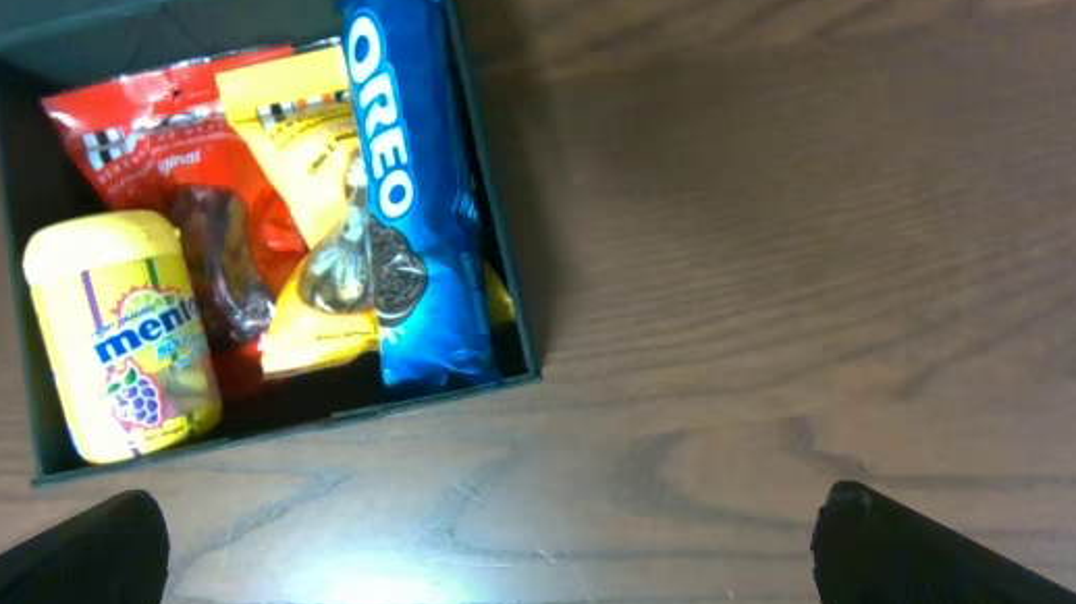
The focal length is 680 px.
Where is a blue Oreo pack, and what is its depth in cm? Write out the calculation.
Pixel: (395, 36)
Endpoints: (368, 169), (467, 157)
Size in pixels = √((467 − 368)² + (169 − 157)²) = 100 px
True size ≈ 3.7 cm
Distance from the camera = focal length × true size ÷ size in pixels = 680 × 3.7 ÷ 100 = 25.2 cm
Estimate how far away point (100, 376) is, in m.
0.241
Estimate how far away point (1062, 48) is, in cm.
31.9
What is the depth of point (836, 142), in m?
0.323
